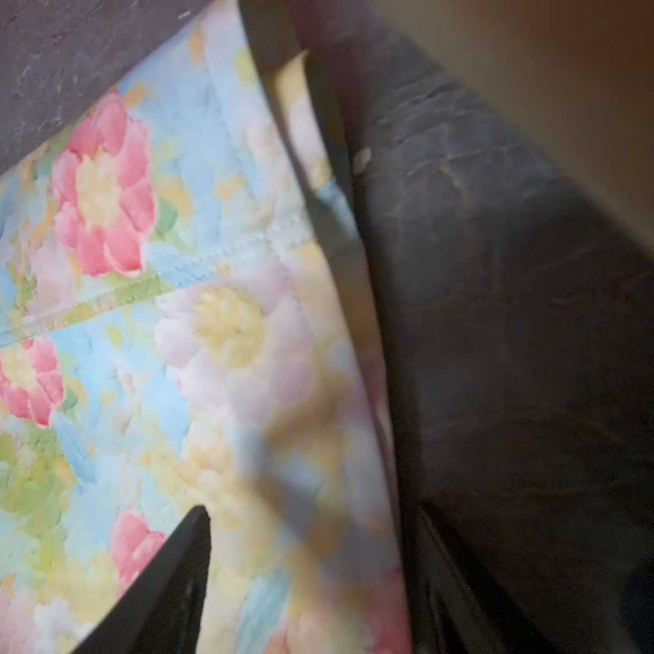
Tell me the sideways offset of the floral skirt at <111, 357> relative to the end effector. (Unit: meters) From here, 0.062 meters left.
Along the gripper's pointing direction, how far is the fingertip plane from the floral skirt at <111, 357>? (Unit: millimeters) 41 millimeters in the pointing direction.
